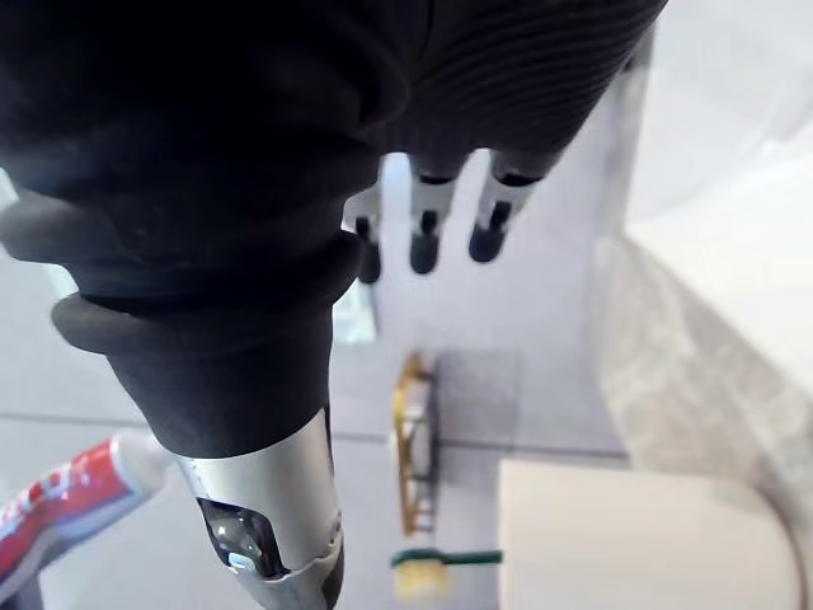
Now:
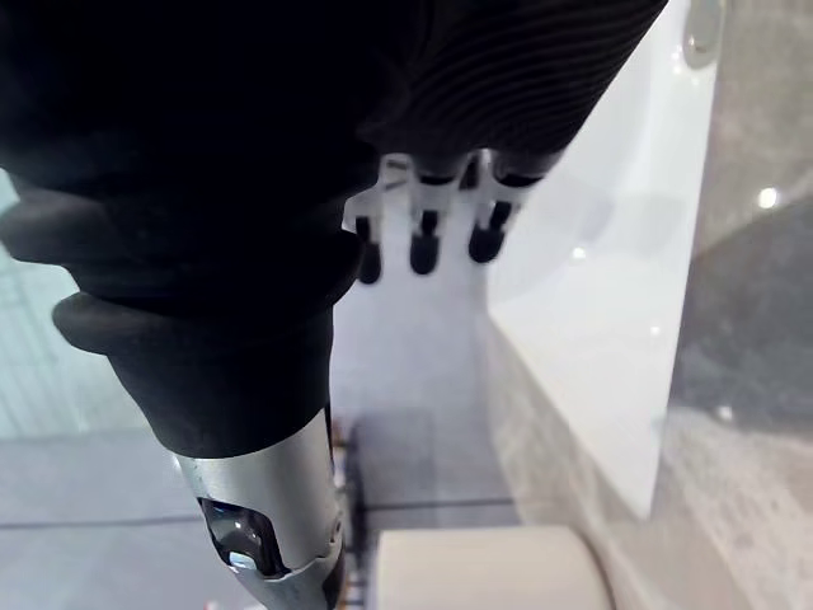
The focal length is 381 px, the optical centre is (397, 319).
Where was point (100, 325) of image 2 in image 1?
on the gripper
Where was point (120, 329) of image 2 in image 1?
on the gripper
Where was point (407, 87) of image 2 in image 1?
on the gripper
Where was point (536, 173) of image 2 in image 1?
on the gripper
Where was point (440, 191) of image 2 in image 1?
on the gripper
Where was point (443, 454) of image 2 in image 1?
[531, 398]
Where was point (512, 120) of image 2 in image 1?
on the gripper
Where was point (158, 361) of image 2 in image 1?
on the gripper
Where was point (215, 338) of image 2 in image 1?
on the gripper
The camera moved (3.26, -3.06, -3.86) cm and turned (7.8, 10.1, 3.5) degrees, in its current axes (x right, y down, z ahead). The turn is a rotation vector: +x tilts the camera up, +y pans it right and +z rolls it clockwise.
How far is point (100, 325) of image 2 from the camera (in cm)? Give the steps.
Match in image 1: it moves with the camera, so can't triangulate
Depth ≈ 5.2 cm
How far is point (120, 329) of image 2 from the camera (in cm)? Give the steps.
Match in image 1: it moves with the camera, so can't triangulate
Depth ≈ 5.2 cm
